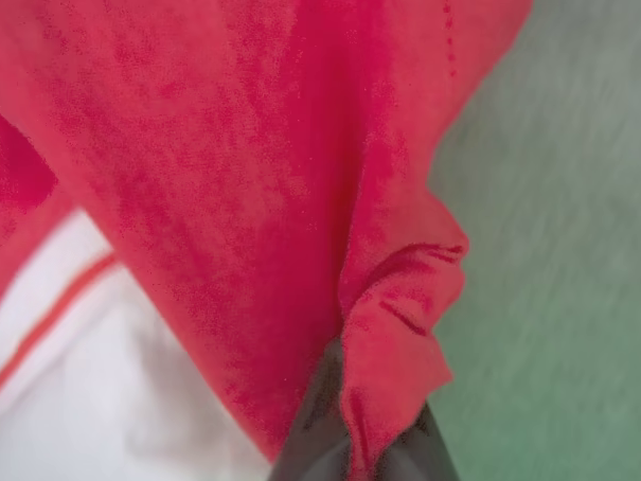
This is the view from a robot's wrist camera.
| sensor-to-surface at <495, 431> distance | 112 millimetres |
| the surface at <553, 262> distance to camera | 107 millimetres |
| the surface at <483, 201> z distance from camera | 109 millimetres |
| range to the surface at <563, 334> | 107 millimetres |
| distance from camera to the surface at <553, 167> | 106 millimetres |
